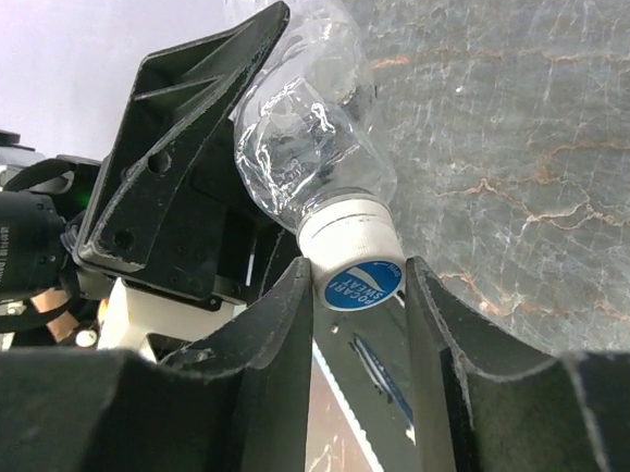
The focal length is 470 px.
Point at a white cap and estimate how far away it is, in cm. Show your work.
Pixel: (347, 237)
Edges: (335, 202), (371, 306)
Span in pixels = √((371 − 335)² + (306 − 202)²) = 110 px
Physical span ≈ 3.4 cm
Distance from the camera = focal length × physical span ÷ span in pixels = 470 × 3.4 ÷ 110 = 14.5 cm
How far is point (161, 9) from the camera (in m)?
0.64
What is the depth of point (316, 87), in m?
0.16
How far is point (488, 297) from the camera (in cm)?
30.7
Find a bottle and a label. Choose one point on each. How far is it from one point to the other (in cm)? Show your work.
Bottle: pixel (319, 177), depth ≈ 15.4 cm
Label: pixel (360, 286), depth ≈ 14.0 cm
Offset in the image plane ≈ 3.6 cm
Depth offset = 15.4 − 14.0 = 1.4 cm
Straight-line distance = √(offset in the image plane² + depth offset²) = √(3.6² + 1.4²) = 3.9 cm
